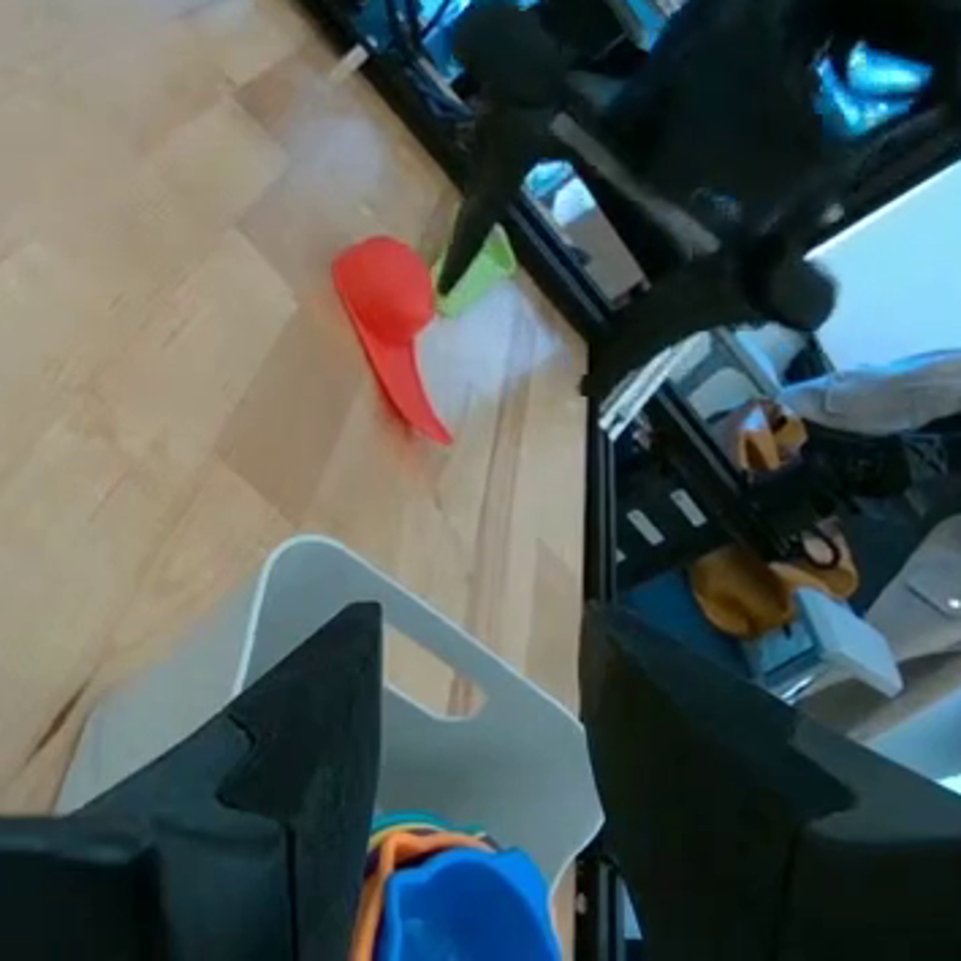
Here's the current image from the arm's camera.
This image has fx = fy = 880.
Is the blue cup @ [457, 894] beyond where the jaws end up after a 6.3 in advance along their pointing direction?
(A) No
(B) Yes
(A) No
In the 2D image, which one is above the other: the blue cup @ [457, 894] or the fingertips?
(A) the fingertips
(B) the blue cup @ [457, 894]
(A) the fingertips
